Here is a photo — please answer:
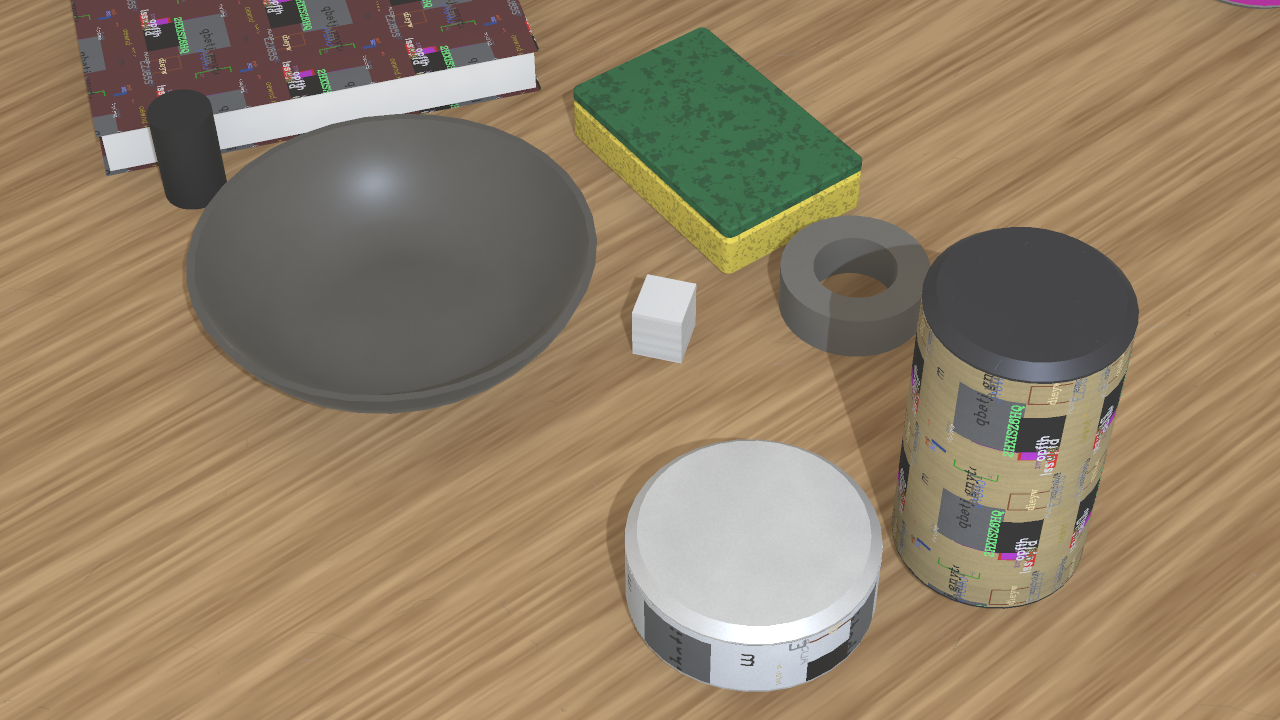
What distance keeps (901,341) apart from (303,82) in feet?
0.886

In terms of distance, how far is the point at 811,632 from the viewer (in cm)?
66.9

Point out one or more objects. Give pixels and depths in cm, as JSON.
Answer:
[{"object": "can", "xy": [1010, 413], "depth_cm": 63.6}, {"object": "sponge", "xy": [716, 148], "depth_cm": 83.2}]

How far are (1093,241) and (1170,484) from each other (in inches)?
4.88

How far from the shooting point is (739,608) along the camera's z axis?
0.671 m

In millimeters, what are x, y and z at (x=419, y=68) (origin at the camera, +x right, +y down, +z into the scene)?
(-91, -121, 873)

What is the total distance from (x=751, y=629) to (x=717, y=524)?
0.043m

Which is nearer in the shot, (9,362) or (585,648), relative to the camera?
(585,648)

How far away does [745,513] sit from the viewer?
2.286 feet

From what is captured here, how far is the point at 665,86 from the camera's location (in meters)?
0.858

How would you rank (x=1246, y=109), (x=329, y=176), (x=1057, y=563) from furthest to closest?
1. (x=1246, y=109)
2. (x=329, y=176)
3. (x=1057, y=563)

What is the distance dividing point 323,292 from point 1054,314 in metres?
0.302

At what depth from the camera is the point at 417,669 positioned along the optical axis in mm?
698

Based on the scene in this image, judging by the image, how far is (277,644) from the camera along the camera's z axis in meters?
0.705

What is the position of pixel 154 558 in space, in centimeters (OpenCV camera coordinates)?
(-16.8, 6.9, 72.9)

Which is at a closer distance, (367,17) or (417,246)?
(417,246)

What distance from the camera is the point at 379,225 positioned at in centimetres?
83.0

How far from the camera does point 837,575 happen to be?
679 millimetres
